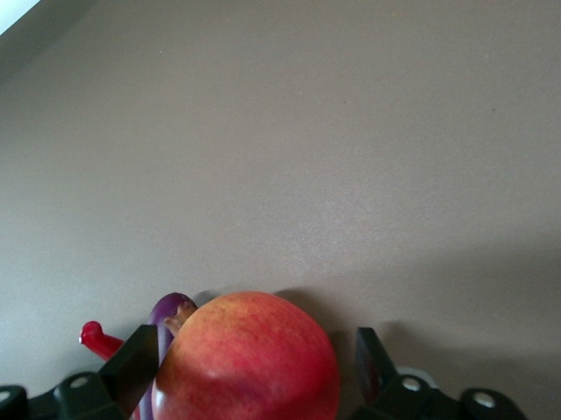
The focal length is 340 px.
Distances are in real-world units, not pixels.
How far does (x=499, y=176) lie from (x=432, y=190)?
0.027 metres

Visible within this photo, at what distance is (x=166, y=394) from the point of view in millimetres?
124

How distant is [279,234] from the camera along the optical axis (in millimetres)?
190

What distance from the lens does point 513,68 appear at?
148 mm

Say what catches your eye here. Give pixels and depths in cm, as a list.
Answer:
- fruit [250,359]: 12.1 cm

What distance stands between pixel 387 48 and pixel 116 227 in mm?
213

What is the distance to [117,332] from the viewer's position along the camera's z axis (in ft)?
0.777

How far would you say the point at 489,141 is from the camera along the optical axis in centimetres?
15.0

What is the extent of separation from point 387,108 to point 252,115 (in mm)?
80

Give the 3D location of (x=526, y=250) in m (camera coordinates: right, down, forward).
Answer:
(0.102, 0.016, 0.140)

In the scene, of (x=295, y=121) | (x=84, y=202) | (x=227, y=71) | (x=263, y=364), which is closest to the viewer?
(x=263, y=364)

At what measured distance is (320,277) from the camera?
0.177m

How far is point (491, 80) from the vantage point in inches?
5.96

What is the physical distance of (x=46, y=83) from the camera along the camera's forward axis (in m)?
0.301

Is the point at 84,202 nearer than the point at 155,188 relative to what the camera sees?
No

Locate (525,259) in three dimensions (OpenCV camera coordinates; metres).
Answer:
(0.101, 0.020, 0.140)

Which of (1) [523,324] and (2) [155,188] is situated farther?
(2) [155,188]

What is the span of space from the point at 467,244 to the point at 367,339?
0.062m
